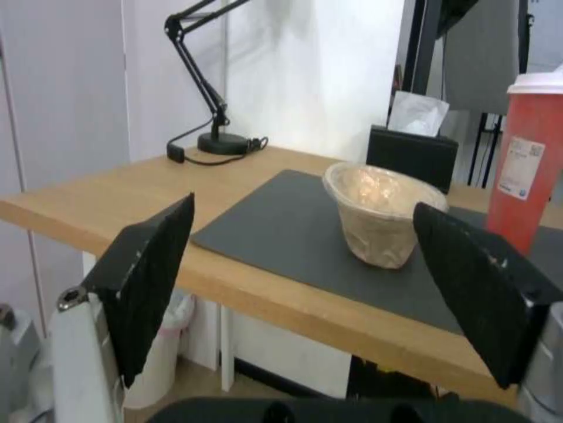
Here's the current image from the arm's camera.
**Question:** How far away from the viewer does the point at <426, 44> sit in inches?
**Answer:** 33.7

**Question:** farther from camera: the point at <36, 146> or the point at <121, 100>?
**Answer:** point at <121, 100>

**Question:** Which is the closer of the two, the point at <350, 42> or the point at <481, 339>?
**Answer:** point at <481, 339>

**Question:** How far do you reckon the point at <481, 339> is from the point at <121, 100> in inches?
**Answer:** 47.6

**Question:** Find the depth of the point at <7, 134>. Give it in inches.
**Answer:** 27.3

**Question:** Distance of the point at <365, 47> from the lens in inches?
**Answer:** 31.9

